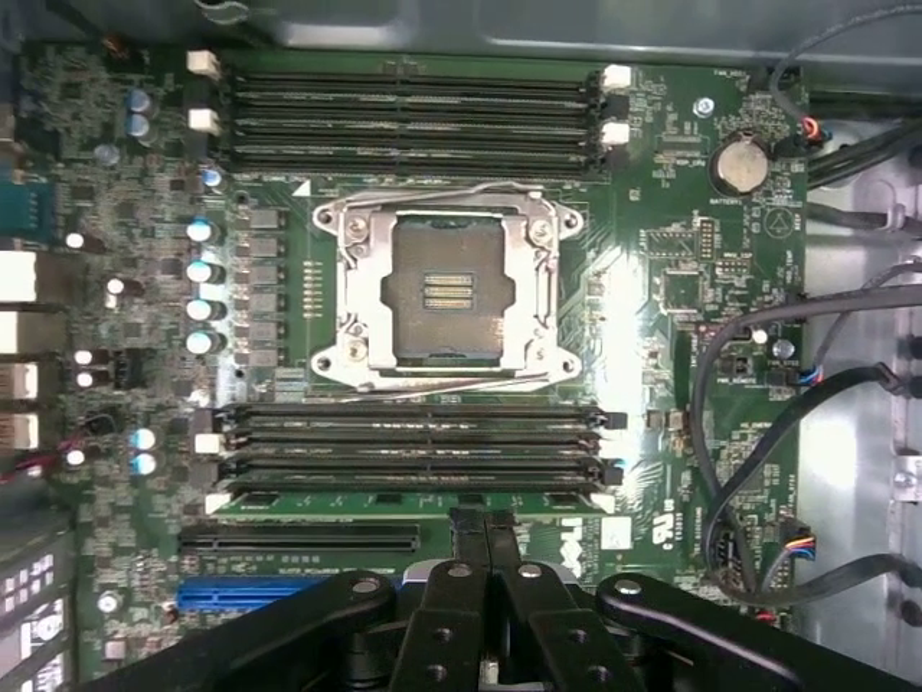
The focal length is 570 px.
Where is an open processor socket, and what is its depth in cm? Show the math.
Location: (447, 289)
Edges: (339, 287), (556, 287)
Span in pixels = 556 − 339 = 217 px
Real span ≈ 8.3 cm
Distance from the camera = focal length × real span ÷ span in pixels = 570 × 8.3 ÷ 217 = 21.8 cm
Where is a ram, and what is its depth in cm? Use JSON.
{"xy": [405, 503], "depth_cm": 20.2}
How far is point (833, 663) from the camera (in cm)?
7.9
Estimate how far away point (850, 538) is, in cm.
24.9
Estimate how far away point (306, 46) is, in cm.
21.7
